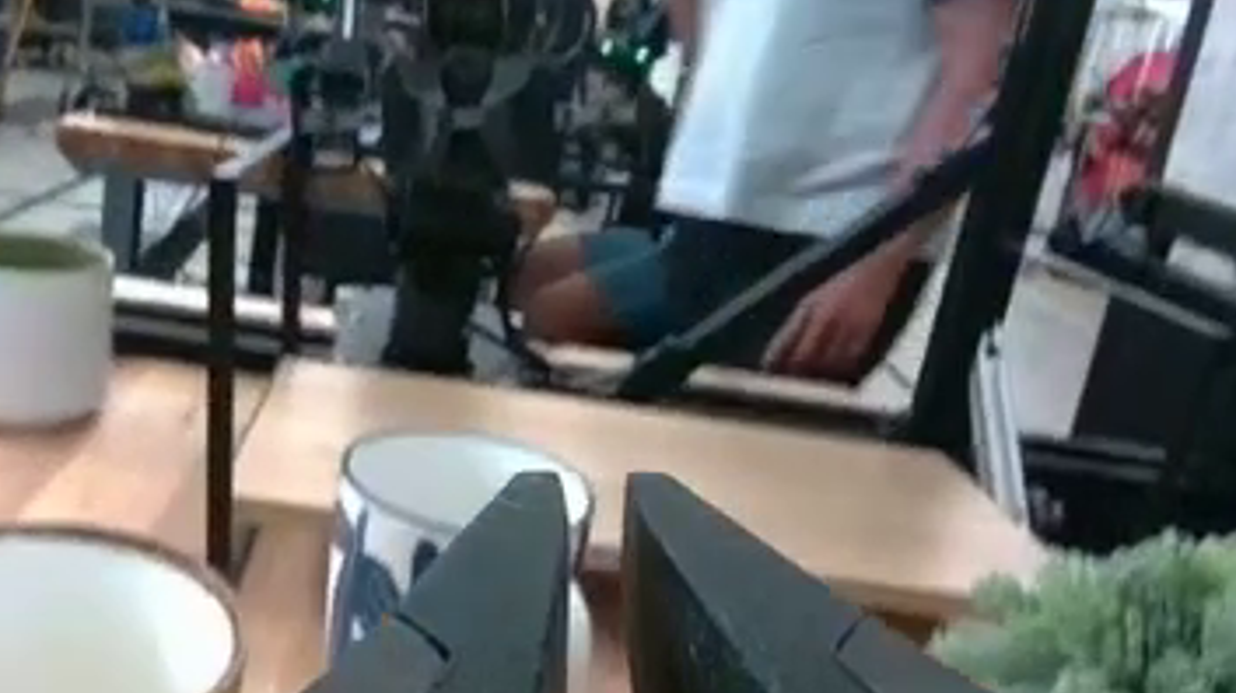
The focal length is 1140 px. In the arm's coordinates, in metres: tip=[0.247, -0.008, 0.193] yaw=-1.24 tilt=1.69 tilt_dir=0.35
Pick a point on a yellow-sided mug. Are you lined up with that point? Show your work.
Yellow-sided mug: at (22, 635)
Where the gripper would land if lowered straight down: below the picture
Offset right in the picture ≈ -0.106 m
Offset up in the picture ≈ 0.137 m
Picture right, in the arm's axes = (cos(yaw), sin(yaw)) = (cos(-1.24), sin(-1.24)) = (0.325, -0.946)
Picture up, in the arm's axes = (-sin(yaw), cos(yaw)) = (0.946, 0.325)
Move = offset right × picture right + offset up × picture up = -0.106 × (0.325, -0.946) + 0.137 × (0.946, 0.325) = (0.095, 0.145) m
Goal = tip + move = (0.247, -0.008) + (0.095, 0.145) = (0.342, 0.137) m
Distance to move = √(0.095² + 0.145²) = 0.173 m
Lined up (within 0.02 m)? 0.173 ≥ 0.02, so no
